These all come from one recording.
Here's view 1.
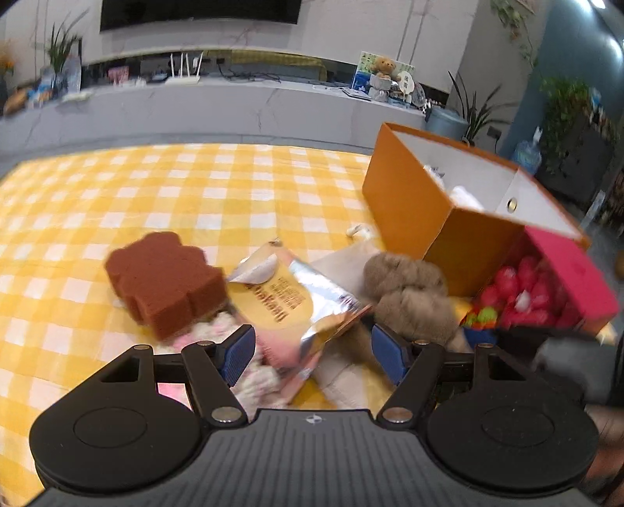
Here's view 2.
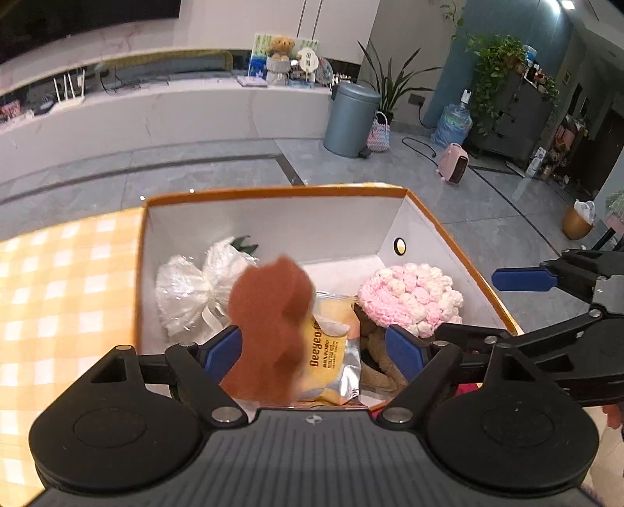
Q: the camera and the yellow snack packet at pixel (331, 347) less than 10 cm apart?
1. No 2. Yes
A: 1
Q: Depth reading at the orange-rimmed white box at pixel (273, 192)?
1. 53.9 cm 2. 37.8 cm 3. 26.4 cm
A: 3
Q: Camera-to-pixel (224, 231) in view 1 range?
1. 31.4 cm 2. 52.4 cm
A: 1
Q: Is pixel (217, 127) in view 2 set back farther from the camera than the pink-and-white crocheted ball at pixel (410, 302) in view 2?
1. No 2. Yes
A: 2
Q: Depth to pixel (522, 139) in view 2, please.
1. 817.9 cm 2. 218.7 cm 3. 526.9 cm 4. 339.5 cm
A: 2
